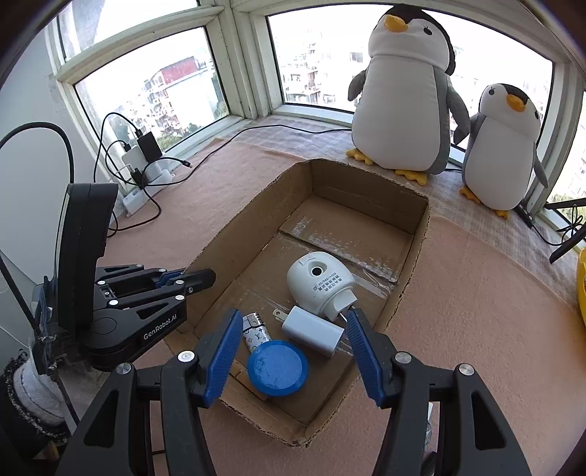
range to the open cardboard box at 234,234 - 22.9 cm
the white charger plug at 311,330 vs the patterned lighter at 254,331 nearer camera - the white charger plug
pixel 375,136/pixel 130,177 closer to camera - pixel 375,136
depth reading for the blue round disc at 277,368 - 16.4 cm
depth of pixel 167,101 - 40.0 cm
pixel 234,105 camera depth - 52.4 cm
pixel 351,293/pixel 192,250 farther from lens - pixel 192,250
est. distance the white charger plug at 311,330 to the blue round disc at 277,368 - 4.2 cm
